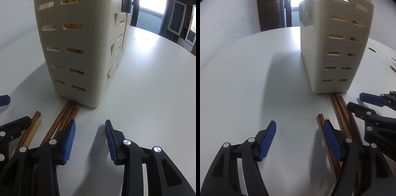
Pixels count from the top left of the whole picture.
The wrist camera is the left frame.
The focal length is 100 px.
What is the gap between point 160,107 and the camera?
13.9 cm

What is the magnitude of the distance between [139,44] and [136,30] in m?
0.248

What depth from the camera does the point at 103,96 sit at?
145 mm

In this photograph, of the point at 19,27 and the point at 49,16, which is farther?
the point at 19,27

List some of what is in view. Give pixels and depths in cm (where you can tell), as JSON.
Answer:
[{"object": "pale light-wood chopstick", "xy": [34, 131]}, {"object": "white round tabletop", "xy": [150, 93], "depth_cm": 15.5}, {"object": "separate brown chopstick", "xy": [34, 122]}]

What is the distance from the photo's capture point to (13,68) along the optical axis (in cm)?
17.9

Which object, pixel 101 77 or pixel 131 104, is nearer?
pixel 101 77

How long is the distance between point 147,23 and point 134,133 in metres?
3.277

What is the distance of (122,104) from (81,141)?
72mm

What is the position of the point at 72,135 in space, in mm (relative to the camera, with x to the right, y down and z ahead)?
(-25, 37, 96)

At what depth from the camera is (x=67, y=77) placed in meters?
0.107

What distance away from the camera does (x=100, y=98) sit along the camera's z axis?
12.3 cm

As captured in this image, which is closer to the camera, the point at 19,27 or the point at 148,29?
the point at 19,27

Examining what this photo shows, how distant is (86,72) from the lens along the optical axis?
0.093 m

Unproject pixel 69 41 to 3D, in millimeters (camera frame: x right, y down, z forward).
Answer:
(-22, -46, 71)

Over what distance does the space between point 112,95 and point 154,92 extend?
0.079m

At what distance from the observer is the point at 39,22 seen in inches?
2.35

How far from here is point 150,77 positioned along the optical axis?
184 mm
